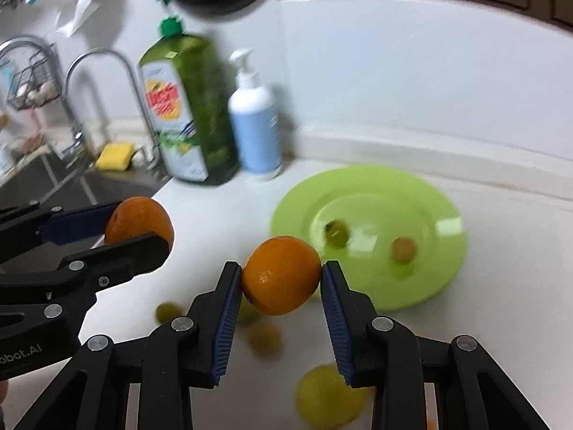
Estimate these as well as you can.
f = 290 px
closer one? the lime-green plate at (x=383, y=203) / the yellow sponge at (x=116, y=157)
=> That would be the lime-green plate.
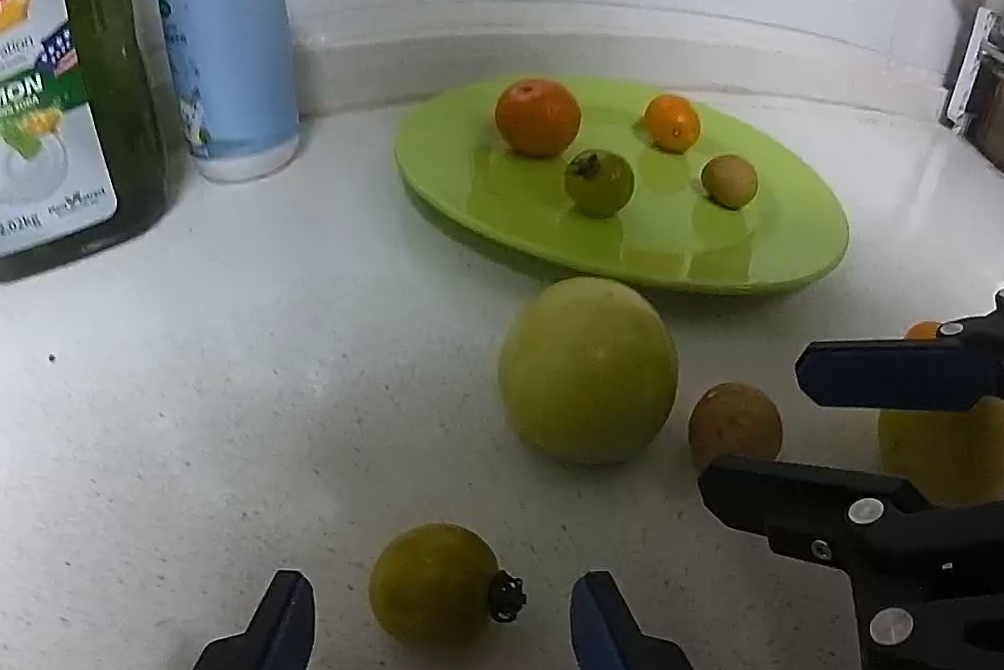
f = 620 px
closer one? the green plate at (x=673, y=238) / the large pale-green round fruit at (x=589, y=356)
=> That would be the large pale-green round fruit.
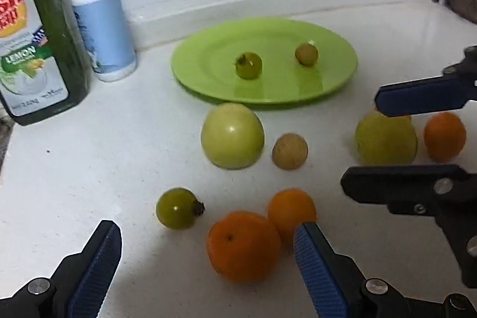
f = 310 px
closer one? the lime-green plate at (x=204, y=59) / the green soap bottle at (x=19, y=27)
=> That would be the green soap bottle.
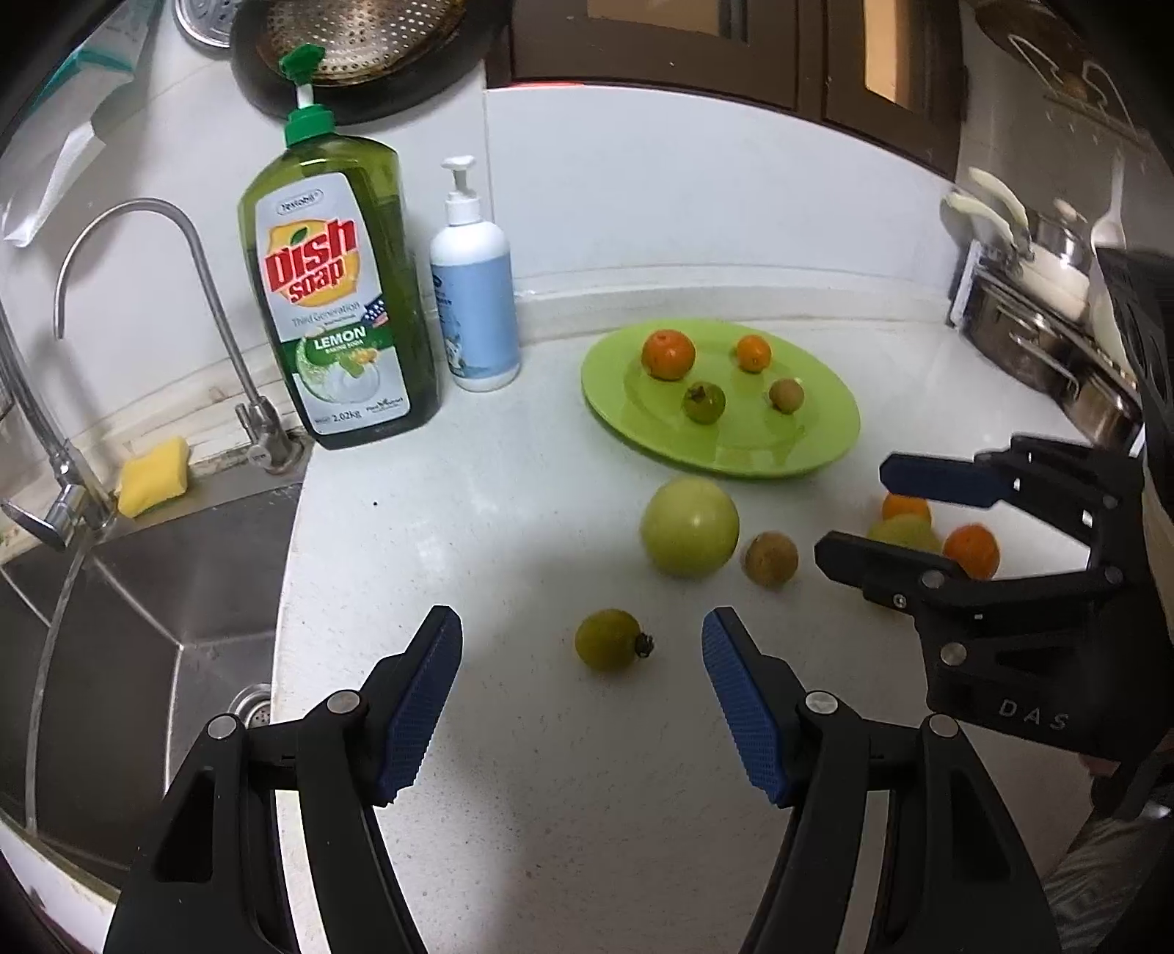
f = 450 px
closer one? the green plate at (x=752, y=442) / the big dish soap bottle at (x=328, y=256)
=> That would be the big dish soap bottle.
